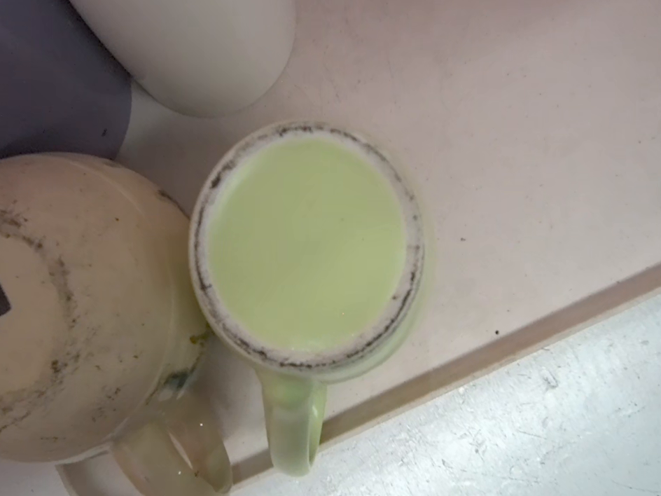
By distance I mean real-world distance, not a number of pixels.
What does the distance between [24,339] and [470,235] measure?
175mm

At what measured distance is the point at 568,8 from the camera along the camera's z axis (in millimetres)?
222

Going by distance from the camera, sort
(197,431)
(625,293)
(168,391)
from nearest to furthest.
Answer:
(168,391), (197,431), (625,293)

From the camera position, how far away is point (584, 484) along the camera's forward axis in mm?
209

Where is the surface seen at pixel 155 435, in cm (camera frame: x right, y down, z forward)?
(-5.8, 5.8, 15.0)

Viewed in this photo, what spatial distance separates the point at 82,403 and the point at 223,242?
65 millimetres

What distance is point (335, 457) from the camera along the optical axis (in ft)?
0.697

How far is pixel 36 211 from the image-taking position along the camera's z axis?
0.432ft

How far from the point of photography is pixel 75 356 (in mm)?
128

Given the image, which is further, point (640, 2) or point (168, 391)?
point (640, 2)

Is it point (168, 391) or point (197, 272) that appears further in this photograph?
point (168, 391)

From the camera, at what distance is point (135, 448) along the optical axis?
0.482 ft

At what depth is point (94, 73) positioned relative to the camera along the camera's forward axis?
0.189 meters

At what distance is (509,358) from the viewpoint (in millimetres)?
199

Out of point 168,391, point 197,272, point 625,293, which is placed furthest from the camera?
point 625,293

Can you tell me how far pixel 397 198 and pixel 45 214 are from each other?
0.320 ft

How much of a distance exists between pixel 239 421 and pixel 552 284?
15.5cm

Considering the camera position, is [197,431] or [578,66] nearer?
[197,431]

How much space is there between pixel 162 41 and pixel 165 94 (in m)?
0.042

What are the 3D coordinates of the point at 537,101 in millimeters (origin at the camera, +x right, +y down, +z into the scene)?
(93, -60, 220)

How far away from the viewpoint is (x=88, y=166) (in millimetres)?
152

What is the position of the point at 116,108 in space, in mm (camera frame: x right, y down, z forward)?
(-93, -56, 209)

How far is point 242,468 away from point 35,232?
5.27 inches
